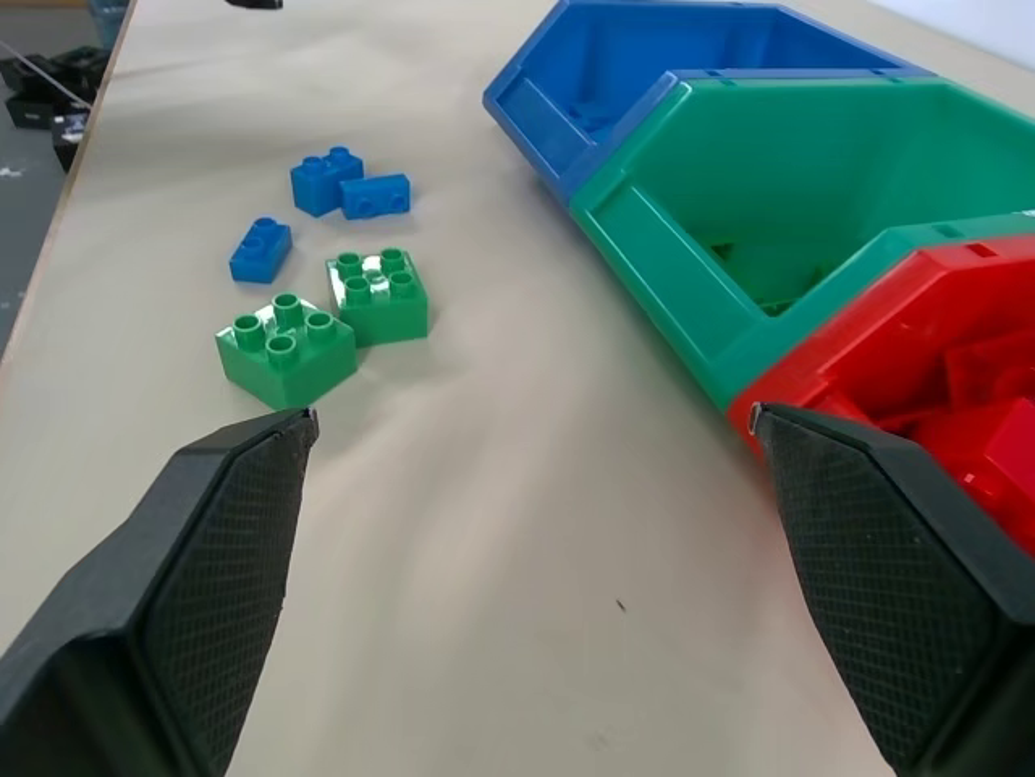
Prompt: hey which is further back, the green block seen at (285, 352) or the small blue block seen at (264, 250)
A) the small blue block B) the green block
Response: A

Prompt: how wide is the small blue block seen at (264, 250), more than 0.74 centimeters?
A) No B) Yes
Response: B

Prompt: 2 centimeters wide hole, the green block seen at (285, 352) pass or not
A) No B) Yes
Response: A

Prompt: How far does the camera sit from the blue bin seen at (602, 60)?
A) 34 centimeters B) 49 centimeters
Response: A

